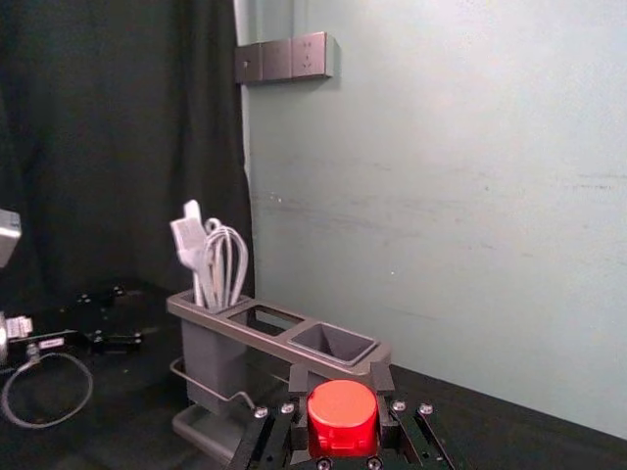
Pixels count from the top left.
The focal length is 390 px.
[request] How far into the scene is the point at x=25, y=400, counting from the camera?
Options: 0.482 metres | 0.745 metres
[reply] 0.482 metres
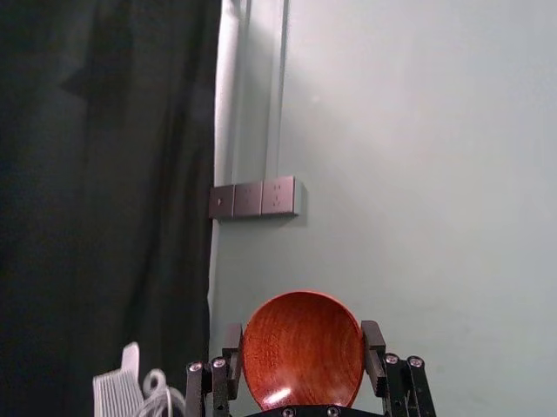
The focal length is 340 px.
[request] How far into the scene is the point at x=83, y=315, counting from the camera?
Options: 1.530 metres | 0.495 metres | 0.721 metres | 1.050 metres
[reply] 0.721 metres
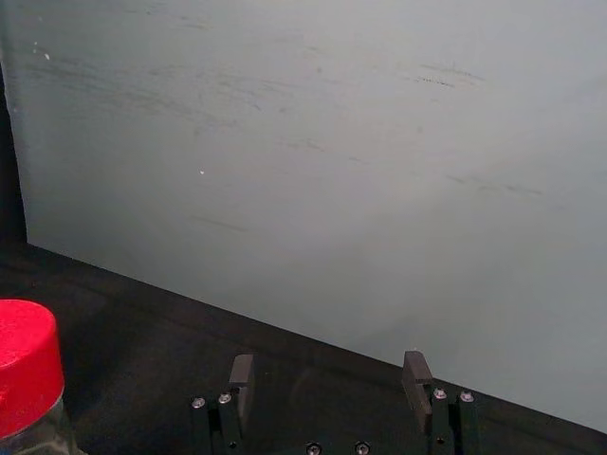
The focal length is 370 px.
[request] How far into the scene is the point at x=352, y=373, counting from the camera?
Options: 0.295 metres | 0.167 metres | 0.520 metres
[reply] 0.520 metres
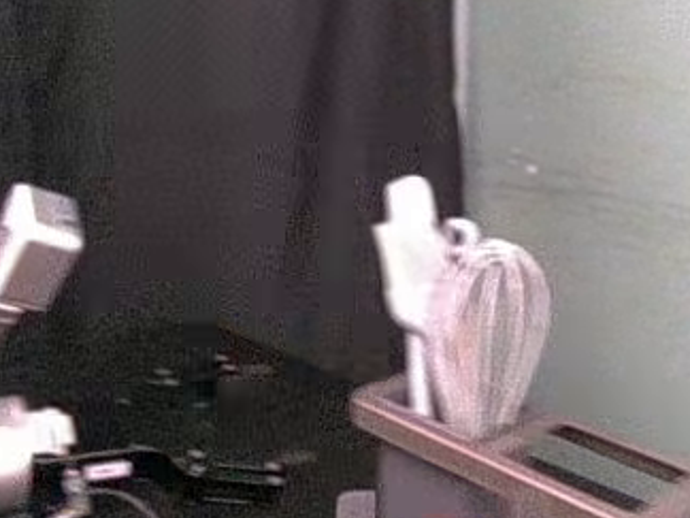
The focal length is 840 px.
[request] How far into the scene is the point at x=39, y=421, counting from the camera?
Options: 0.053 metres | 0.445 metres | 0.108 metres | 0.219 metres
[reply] 0.445 metres
